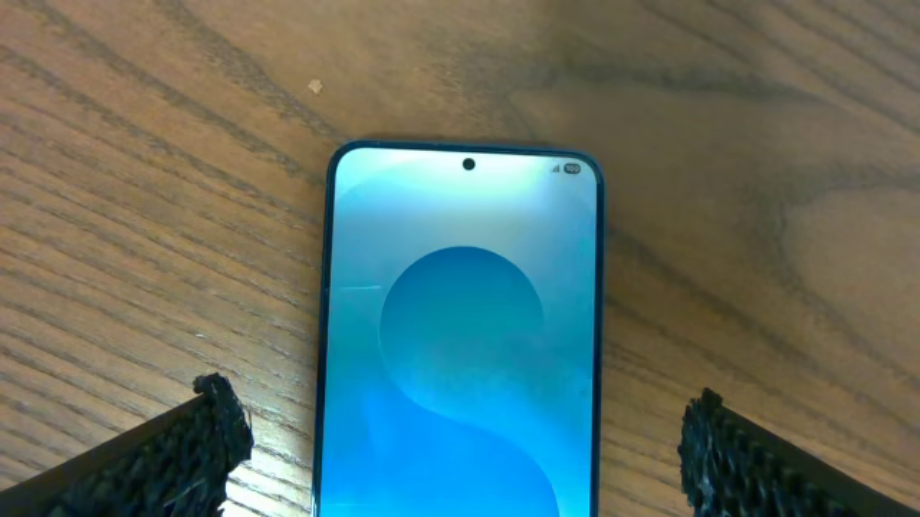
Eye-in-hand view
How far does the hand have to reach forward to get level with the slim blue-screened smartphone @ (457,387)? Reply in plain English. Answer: To be level with the slim blue-screened smartphone, the gripper must still advance 2.7 cm.
